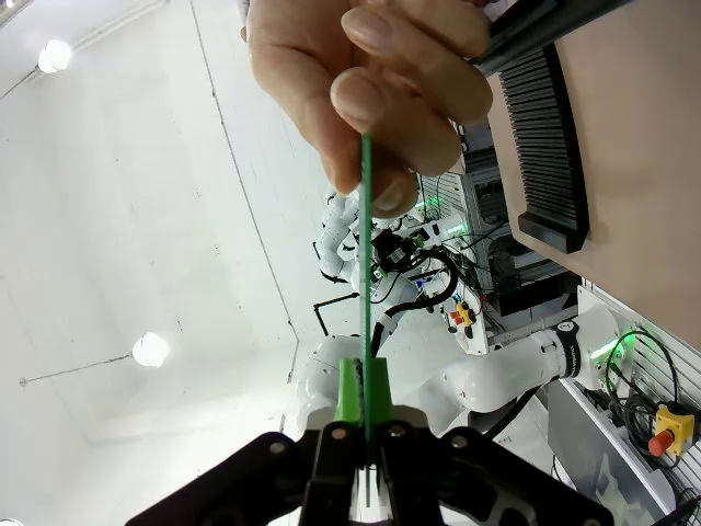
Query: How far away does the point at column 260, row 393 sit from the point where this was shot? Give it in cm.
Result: 465.3
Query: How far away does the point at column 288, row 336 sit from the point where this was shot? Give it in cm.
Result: 582.0
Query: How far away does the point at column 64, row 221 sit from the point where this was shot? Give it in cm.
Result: 451.9
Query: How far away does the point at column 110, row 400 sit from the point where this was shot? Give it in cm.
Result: 489.2
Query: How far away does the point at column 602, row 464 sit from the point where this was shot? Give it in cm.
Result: 76.5
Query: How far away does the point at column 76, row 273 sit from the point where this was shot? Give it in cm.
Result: 477.3
